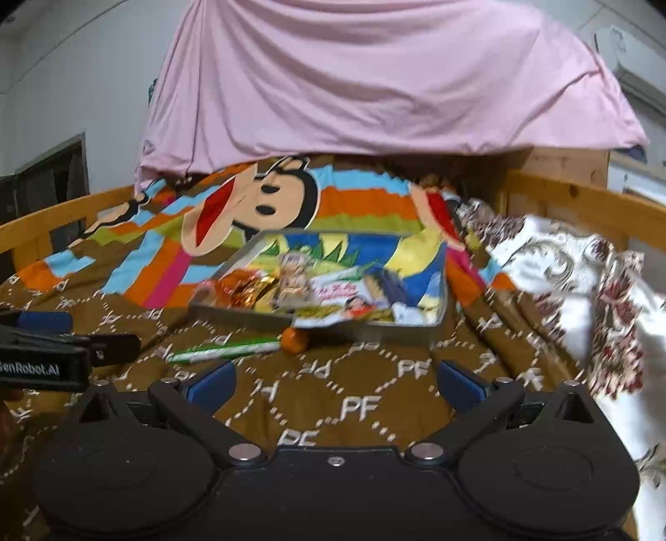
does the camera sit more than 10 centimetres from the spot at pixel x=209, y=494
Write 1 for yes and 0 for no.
0

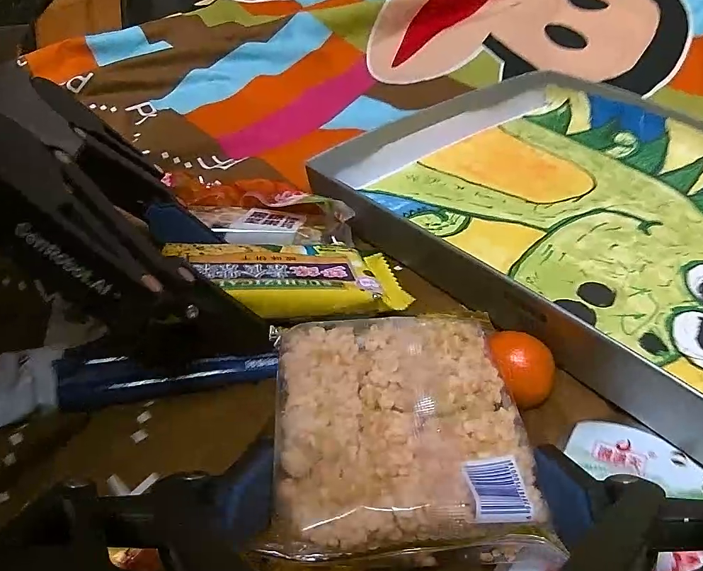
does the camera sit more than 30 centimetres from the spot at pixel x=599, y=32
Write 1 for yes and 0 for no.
1

